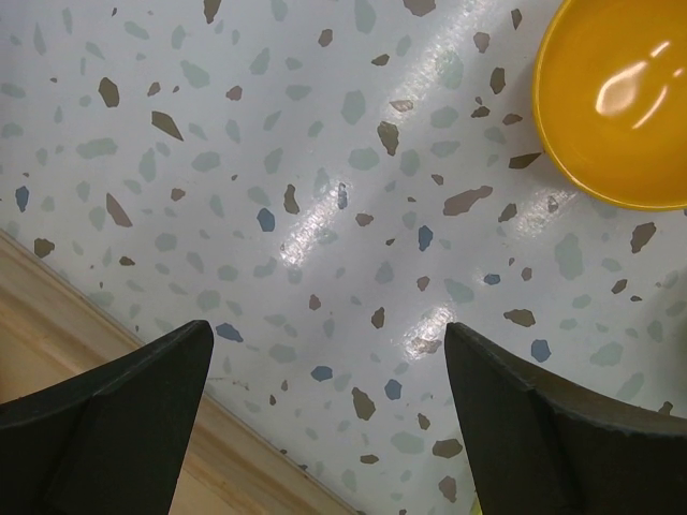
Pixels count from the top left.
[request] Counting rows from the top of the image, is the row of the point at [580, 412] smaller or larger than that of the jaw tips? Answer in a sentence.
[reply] The row number is larger for the point at [580, 412].
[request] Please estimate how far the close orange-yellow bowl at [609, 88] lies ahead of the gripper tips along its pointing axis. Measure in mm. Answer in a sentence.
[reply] Along the tool axis, the close orange-yellow bowl at [609, 88] sits beyond the tool tip by 124 mm.
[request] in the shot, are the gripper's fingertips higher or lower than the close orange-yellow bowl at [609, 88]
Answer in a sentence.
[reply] The gripper's fingertips are lower in the shot.
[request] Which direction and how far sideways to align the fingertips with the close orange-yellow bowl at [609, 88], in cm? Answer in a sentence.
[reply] Centering the tool tip on the close orange-yellow bowl at [609, 88] calls for a sideways translation of 14.1 cm right.
